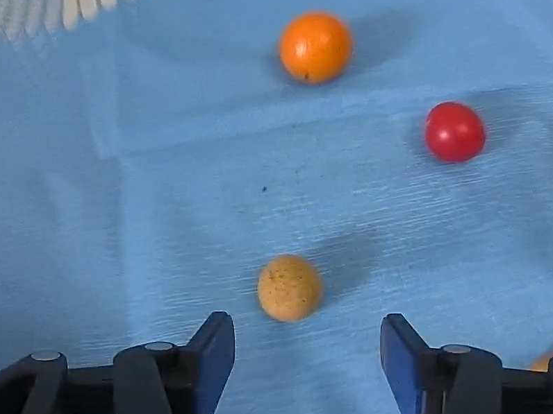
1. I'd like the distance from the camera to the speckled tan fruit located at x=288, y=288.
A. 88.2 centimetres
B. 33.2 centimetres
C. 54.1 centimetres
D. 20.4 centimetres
D
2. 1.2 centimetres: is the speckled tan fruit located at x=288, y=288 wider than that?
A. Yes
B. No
A
